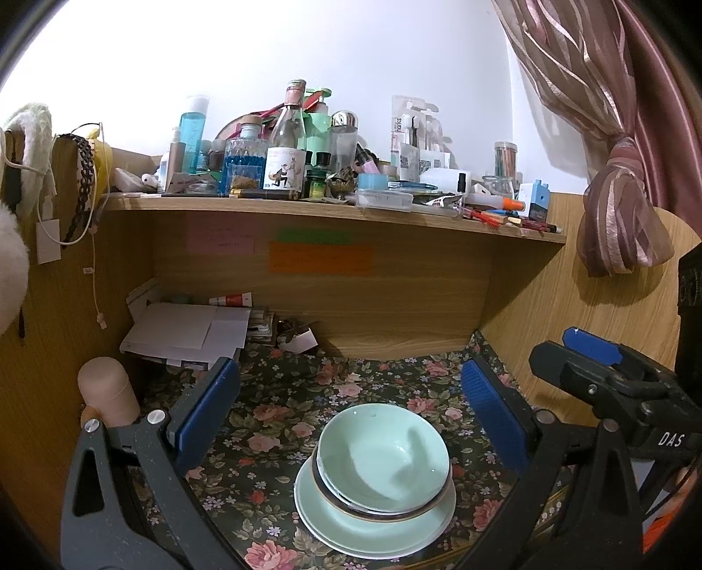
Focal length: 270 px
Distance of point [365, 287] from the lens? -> It's about 56.7 centimeters away.
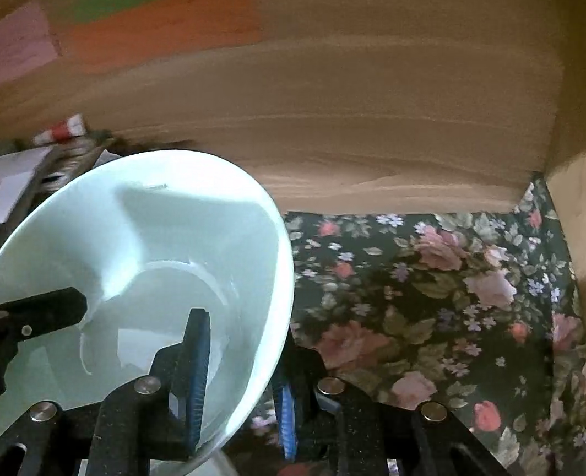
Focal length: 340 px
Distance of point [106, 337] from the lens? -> It's about 14.1 centimeters away.
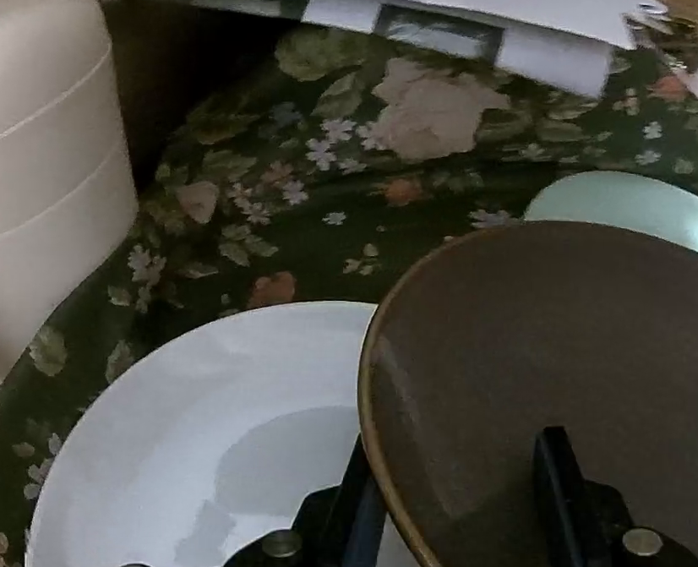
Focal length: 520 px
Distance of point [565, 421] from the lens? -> It's about 12.9 centimeters away.
